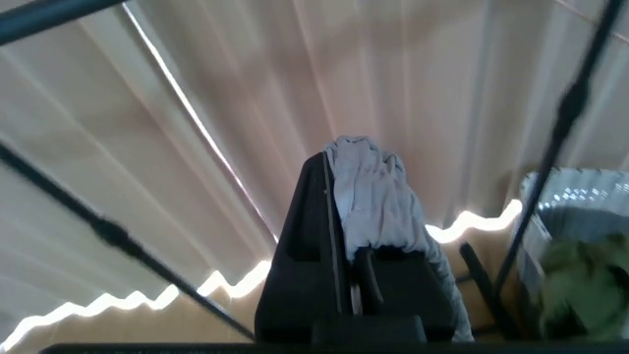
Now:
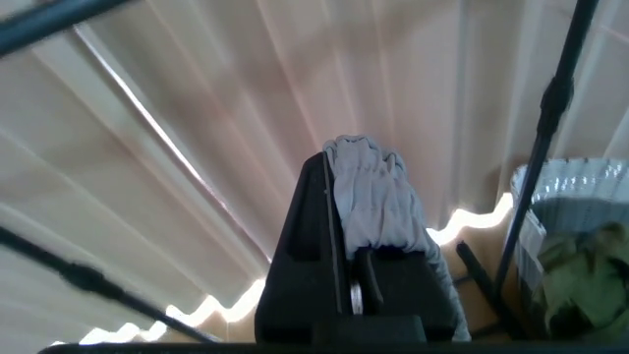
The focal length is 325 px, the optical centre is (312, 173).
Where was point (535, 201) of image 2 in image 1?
[543, 208]
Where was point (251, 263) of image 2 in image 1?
[259, 242]
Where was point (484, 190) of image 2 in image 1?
[492, 194]
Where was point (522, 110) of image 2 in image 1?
[539, 118]
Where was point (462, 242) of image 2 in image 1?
[466, 243]
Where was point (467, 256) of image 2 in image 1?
[469, 257]
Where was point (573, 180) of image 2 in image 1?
[583, 191]
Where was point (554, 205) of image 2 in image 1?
[562, 213]
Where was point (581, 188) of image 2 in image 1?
[591, 199]
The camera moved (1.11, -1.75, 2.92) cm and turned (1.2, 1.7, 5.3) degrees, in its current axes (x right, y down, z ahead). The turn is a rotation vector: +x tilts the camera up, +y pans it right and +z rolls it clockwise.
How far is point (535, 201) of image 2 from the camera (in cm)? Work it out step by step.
In image 1: (543, 208)
Lens distortion: small
Without the rotation = (543, 208) rotated by (-1.2, -1.7, -5.3) degrees = (532, 193)
Parallax in y = 193 - 201 = -8 px, too small to triangulate
Estimated depth ~ 87.8 cm
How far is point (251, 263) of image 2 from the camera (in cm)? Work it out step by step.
In image 1: (259, 242)
Lens distortion: small
Without the rotation = (259, 242) rotated by (-1.2, -1.7, -5.3) degrees = (256, 255)
Parallax in y = 255 - 263 = -8 px, too small to triangulate
Estimated depth ~ 107.8 cm
